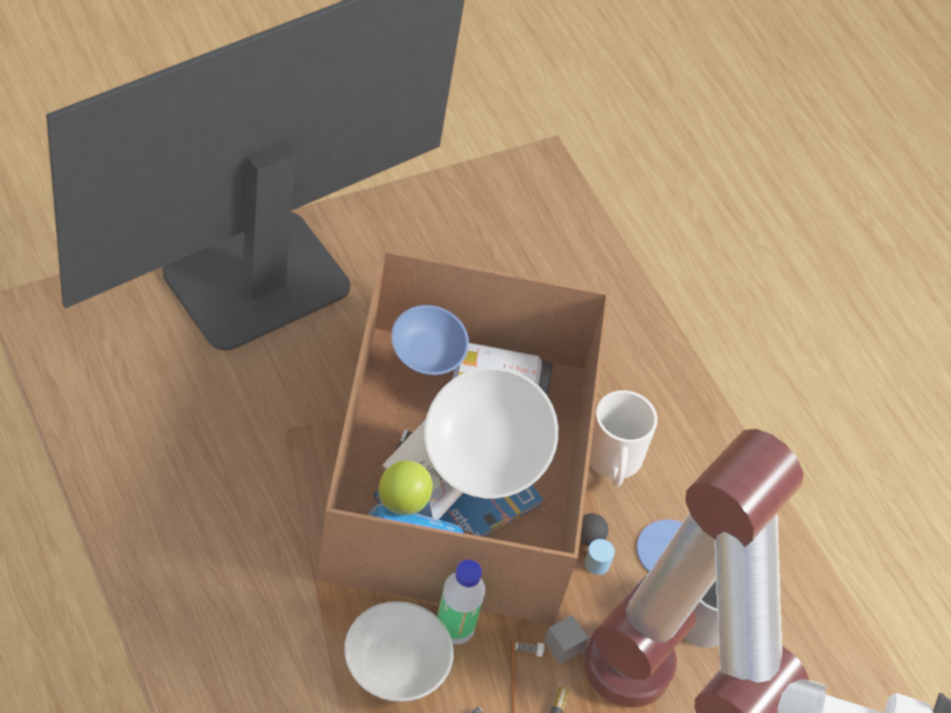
the bolt at column 531, row 648 depth from viewpoint ... 228 centimeters.
proximity winner the bowl at column 430, row 340 vs the point at column 65, row 565 ... The bowl at column 430, row 340.
measured depth of the bottle at column 462, row 601 ... 220 centimeters.
the ball at column 592, row 528 z distance from camera ... 236 centimeters.
the point at column 790, row 176 depth (from camera) ... 404 centimeters.
the bolt at column 531, row 648 distance from the bowl at column 430, row 340 ... 43 centimeters.
